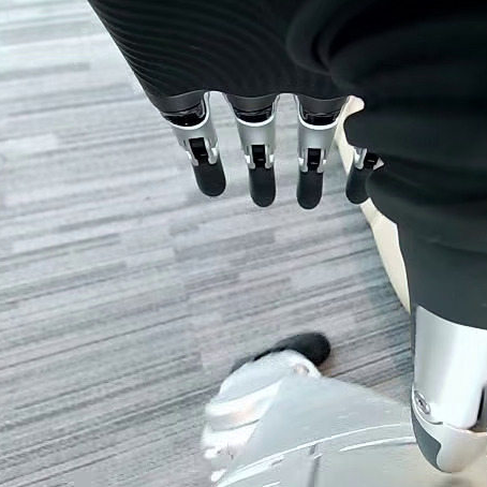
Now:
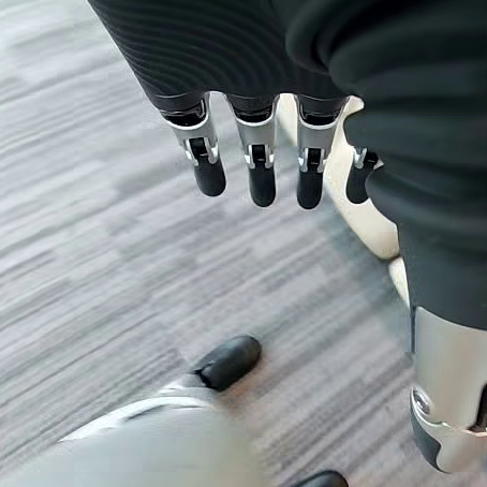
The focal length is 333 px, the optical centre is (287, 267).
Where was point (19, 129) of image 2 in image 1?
[121, 126]
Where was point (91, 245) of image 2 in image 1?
[152, 238]
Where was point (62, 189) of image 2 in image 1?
[142, 184]
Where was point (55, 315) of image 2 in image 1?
[103, 293]
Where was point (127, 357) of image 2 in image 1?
[153, 348]
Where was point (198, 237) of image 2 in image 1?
[246, 255]
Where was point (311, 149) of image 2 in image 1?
on the gripper
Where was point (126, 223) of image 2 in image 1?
[186, 227]
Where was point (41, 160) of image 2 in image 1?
[131, 156]
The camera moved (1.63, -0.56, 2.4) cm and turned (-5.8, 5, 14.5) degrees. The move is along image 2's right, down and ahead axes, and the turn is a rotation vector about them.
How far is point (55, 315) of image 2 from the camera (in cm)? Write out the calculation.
Same point in image 1: (103, 293)
Lens distortion: small
Without the rotation = (103, 293) rotated by (5.8, -5, -14.5) degrees = (74, 311)
Parallax in x = 74 - 55 = 19 px
Pixels from centre = 74 - 287 = -213 px
Depth = (focal length × move right - pixels from centre × move ahead) / parallax = (333 × 1.63 - (-213) × 2.4) / 19 = (542.79 - (-511.2)) / 19 = 1053.99 / 19 = 55.5 cm
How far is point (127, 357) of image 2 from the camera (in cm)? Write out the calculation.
Same point in image 1: (153, 348)
Lens distortion: small
Without the rotation = (153, 348) rotated by (5.8, -5, -14.5) degrees = (143, 350)
Parallax in x = 143 - 127 = 16 px
Pixels from centre = 143 - 287 = -144 px
Depth = (focal length × move right - pixels from centre × move ahead) / parallax = (333 × 1.63 - (-144) × 2.4) / 16 = (542.79 - (-345.6)) / 16 = 888.39 / 16 = 55.5 cm
